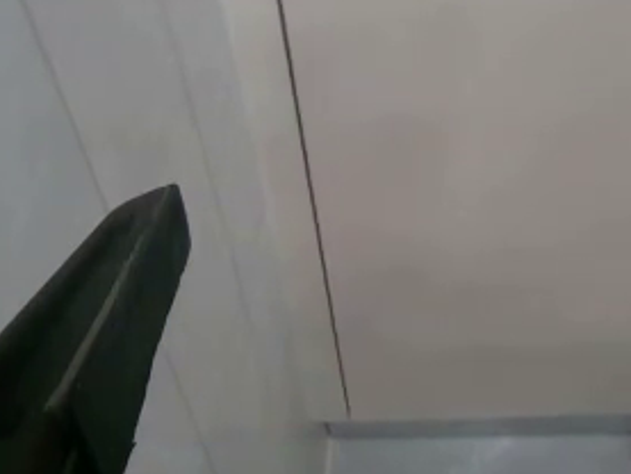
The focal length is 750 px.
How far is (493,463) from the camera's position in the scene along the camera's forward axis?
0.757m

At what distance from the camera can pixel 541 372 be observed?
68.3 cm

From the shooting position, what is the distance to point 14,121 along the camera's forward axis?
24.6 centimetres

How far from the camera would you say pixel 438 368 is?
692 millimetres

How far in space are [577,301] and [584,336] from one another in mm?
48

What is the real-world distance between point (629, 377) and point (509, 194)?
26.5 cm

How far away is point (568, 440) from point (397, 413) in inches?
7.46

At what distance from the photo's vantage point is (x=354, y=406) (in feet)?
2.445

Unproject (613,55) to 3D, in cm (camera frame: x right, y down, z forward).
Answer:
(19.8, -12.1, 47.7)

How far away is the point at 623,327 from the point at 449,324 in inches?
6.04

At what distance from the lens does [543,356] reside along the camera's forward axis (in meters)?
0.666

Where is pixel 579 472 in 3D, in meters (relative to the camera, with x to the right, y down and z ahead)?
(0.273, 0.244, 0.743)

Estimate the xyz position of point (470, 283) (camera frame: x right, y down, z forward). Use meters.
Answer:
(0.130, 0.039, 0.615)

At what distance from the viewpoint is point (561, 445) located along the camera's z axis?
0.763 meters

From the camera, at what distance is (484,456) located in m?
0.764

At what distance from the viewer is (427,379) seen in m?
0.704
